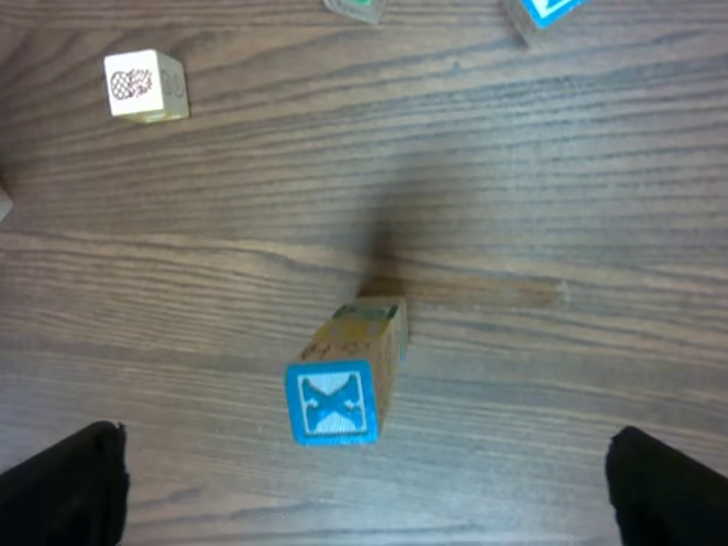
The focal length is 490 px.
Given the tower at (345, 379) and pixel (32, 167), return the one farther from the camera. pixel (32, 167)
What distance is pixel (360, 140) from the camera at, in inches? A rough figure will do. 11 in
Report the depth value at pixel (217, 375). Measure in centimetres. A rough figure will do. 31 cm
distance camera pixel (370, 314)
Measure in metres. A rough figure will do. 0.24 m
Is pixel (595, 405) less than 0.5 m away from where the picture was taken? yes
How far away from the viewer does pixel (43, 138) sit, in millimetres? 309 mm
